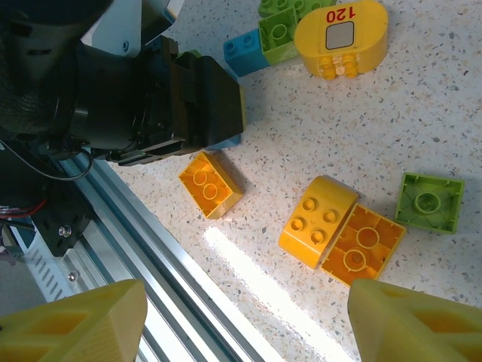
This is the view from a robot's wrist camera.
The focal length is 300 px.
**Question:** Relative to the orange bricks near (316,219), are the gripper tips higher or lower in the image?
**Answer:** In the image, the gripper tips appear lower than the orange bricks near (316,219).

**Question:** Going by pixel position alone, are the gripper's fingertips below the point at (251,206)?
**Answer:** Yes.

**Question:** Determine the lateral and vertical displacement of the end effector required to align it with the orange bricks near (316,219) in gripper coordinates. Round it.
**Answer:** Shift 5 cm right and 4 cm down.

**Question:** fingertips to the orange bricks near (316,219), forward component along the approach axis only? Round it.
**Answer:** The orange bricks near (316,219) are 10 cm ahead.

